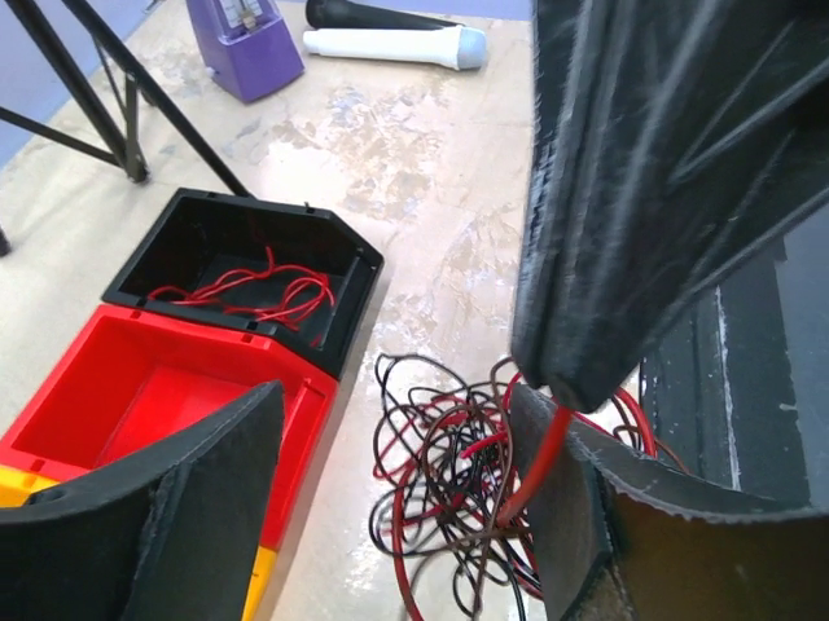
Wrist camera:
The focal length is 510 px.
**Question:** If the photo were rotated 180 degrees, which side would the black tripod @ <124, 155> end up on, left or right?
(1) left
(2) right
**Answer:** 2

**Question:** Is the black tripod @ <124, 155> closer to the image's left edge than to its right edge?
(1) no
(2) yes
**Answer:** 2

